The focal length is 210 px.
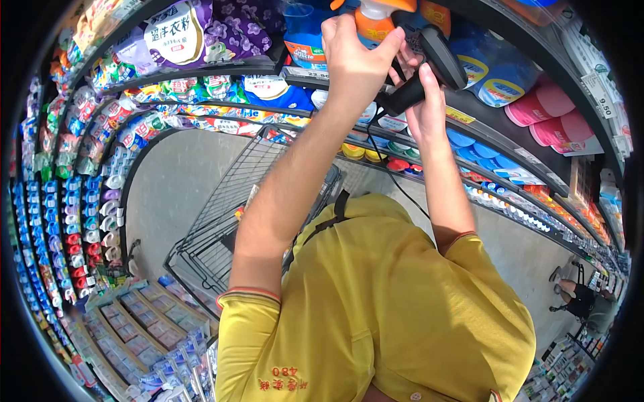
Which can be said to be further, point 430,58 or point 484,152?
point 484,152

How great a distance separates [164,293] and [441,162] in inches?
84.98

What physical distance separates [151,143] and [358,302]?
251.7cm

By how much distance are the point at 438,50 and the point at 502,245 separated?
2.019 metres

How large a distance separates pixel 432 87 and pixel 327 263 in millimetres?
298

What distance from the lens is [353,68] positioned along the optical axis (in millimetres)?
183

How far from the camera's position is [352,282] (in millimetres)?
259

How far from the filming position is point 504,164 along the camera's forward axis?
45.0 centimetres

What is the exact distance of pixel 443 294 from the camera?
195mm

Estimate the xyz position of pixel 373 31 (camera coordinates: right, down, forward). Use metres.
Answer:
(0.063, -0.216, 0.187)

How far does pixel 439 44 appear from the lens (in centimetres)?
15.5

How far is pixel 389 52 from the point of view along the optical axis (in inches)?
7.00

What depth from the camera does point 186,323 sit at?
1.142 m

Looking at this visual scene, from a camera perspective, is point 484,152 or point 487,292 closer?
point 487,292

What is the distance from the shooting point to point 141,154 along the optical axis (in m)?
1.657

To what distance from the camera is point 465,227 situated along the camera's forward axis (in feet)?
1.032

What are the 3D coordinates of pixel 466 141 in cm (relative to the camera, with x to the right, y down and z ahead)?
(39.4, -16.9, 44.8)

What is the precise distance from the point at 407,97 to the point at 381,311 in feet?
0.999

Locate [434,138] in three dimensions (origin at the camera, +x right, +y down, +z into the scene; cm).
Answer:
(16.4, -9.5, 26.4)

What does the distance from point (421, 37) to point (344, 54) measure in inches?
4.09
